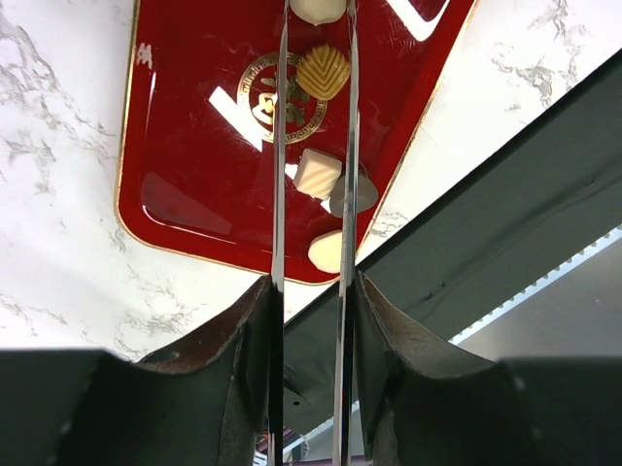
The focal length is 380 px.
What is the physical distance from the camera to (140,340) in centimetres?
33.4

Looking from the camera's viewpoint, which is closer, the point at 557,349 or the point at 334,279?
the point at 334,279

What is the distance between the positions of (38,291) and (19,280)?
1.5 centimetres

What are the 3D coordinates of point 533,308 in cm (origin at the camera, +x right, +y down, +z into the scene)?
(19.3, 6.6, 33.7)

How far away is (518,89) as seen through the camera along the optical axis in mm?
243

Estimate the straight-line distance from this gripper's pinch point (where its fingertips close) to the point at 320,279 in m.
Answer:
0.137

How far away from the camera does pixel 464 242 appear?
0.296m

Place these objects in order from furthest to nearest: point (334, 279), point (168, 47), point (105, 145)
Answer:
point (334, 279)
point (105, 145)
point (168, 47)

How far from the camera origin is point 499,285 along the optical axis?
320 mm

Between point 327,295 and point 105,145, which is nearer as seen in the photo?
point 105,145

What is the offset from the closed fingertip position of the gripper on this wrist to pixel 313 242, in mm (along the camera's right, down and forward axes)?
(-1, -13, 126)

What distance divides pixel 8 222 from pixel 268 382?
26.5 centimetres

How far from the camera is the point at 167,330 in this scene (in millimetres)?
330

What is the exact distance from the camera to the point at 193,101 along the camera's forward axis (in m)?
0.233

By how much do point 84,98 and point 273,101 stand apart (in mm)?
116

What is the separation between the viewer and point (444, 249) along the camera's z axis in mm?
299

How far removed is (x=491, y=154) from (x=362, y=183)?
0.097 metres

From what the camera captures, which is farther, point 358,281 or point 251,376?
point 358,281

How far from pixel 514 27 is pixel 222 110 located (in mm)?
183

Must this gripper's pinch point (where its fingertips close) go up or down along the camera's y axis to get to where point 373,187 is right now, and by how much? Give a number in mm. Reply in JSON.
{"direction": "up", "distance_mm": 49}

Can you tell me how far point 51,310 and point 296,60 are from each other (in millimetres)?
280

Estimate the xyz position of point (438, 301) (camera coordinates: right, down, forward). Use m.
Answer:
(0.104, 0.057, 0.324)

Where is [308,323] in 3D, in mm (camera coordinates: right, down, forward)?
(-7, 78, 332)

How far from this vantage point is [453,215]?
0.933ft

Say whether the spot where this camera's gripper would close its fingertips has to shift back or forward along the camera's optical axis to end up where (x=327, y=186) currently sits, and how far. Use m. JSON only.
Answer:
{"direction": "forward", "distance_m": 0.100}

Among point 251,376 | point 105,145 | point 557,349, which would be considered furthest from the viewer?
point 557,349

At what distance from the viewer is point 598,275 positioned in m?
0.321
